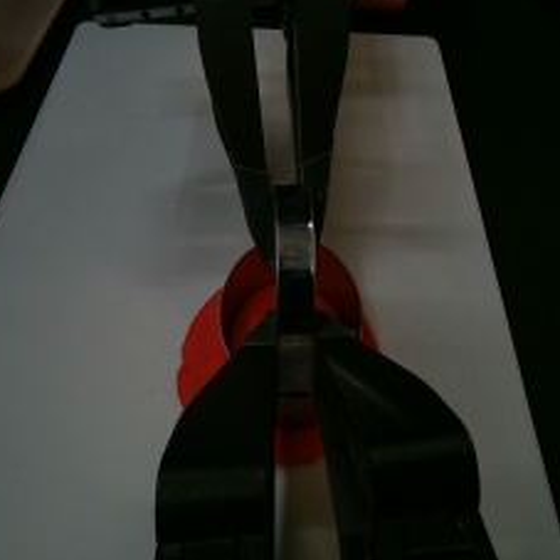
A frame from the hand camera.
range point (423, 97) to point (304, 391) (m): 0.170
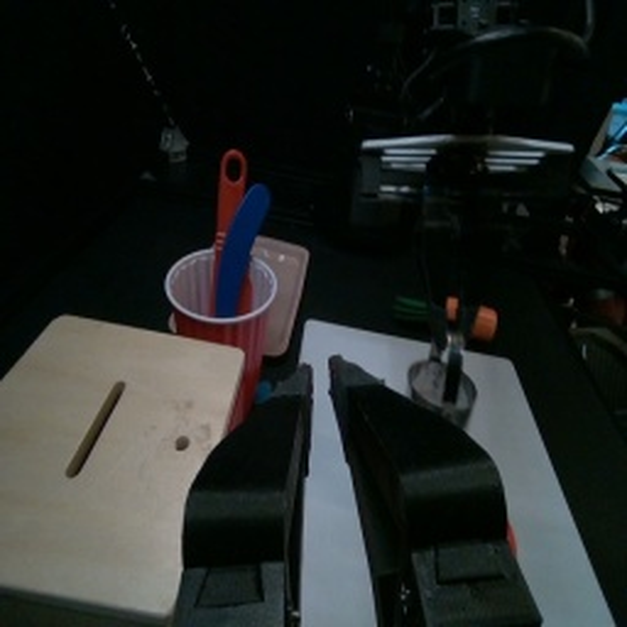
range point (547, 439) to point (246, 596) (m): 0.439
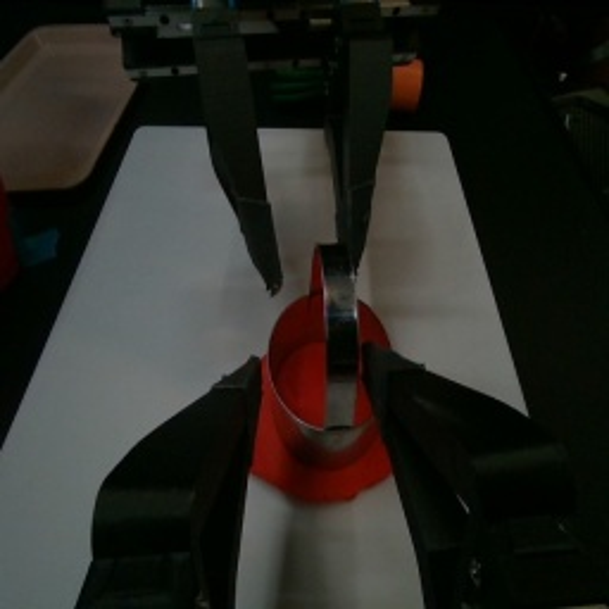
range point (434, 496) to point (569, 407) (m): 0.145
